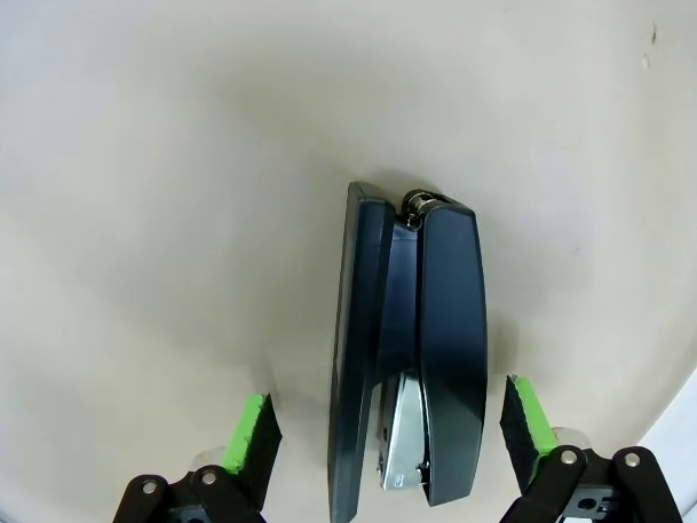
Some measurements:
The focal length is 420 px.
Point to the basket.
I don't see any basket in this image.

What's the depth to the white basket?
I don't see the white basket anywhere in the frame.

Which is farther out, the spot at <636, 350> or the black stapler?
Farther: the spot at <636, 350>

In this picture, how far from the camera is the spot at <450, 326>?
Approximately 11.3 cm.

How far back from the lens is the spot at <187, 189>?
Somewhere near 12.8 cm.

